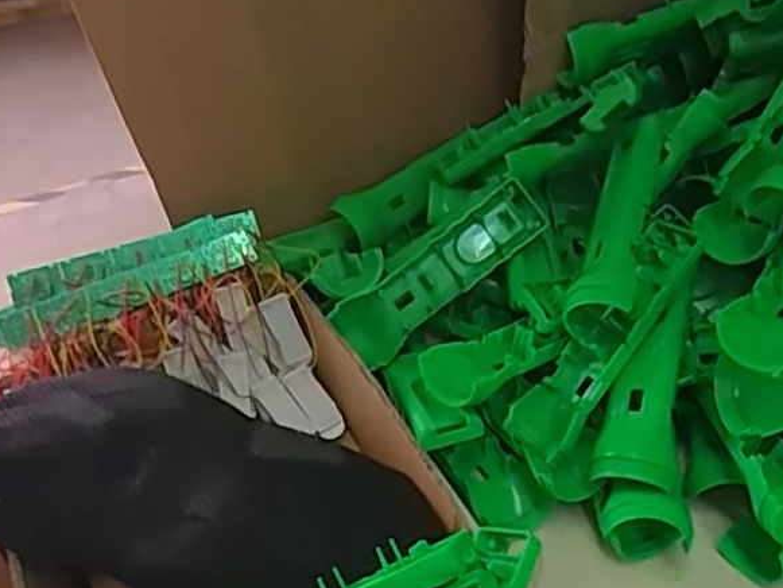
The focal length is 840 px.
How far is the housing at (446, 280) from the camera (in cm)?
59.2
